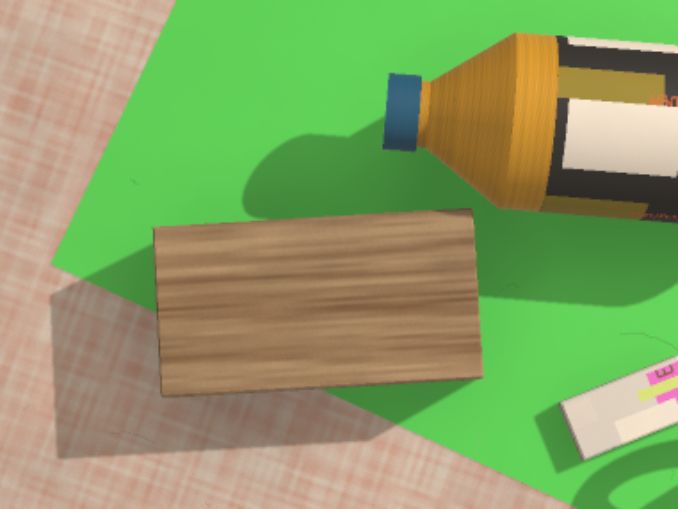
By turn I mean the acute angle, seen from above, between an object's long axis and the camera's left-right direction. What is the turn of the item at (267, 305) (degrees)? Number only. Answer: 3
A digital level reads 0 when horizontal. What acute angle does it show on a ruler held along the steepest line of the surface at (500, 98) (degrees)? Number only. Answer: 35
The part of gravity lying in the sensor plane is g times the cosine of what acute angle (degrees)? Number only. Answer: 84
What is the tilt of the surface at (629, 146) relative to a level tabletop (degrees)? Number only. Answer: 21
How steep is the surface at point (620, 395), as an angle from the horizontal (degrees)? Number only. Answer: 0
